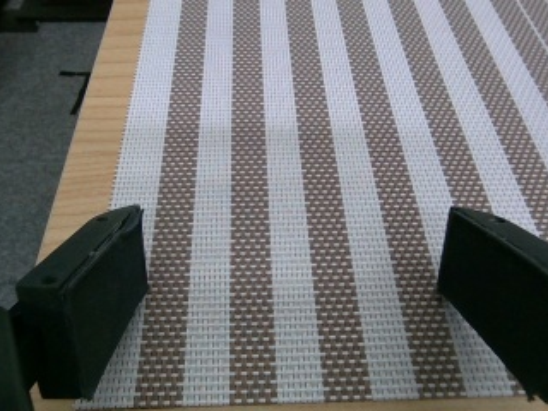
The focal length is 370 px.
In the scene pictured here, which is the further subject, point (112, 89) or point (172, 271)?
point (112, 89)

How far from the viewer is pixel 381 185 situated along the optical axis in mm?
117

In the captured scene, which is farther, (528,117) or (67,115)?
(67,115)

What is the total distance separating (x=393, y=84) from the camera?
5.47 inches

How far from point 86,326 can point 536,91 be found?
0.163 metres

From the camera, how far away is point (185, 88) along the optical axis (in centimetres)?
13.6

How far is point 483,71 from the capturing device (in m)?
0.144

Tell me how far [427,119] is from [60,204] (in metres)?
0.124

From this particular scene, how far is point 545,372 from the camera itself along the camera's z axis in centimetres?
6.3

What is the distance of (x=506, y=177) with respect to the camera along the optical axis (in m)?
0.120

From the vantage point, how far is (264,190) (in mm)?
115

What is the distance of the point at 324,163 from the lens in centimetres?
12.1

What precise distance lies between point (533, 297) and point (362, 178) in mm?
61

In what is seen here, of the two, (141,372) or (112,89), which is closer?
(141,372)

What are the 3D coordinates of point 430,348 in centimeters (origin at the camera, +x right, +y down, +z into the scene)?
(3.9, 3.6, 9.4)

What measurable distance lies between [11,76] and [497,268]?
1317 mm

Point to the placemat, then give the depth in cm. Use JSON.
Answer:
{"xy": [300, 197], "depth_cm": 11.4}

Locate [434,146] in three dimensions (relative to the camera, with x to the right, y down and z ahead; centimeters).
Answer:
(5.3, -2.0, 12.5)
